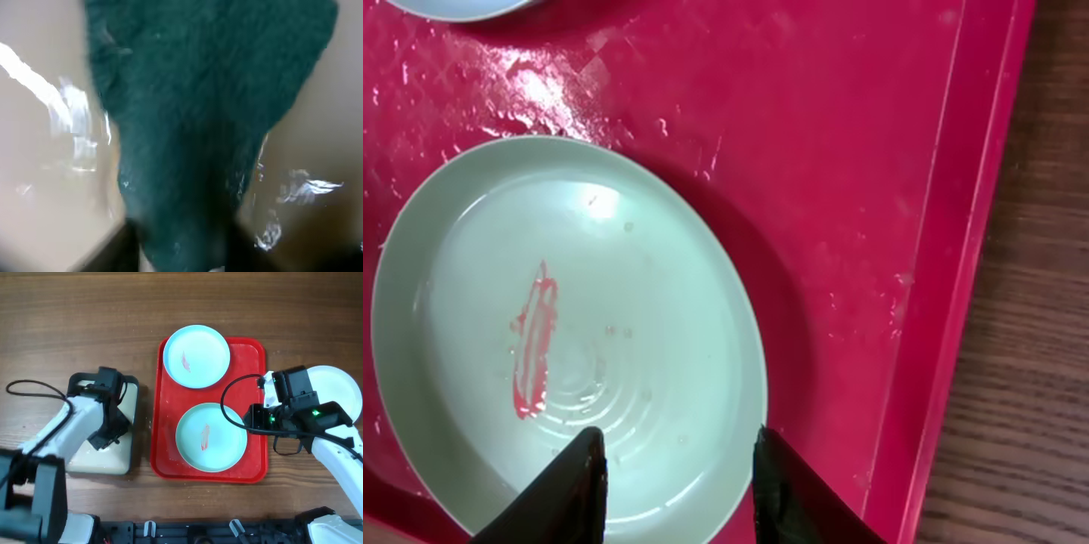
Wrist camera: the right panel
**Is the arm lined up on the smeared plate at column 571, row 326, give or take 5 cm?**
No.

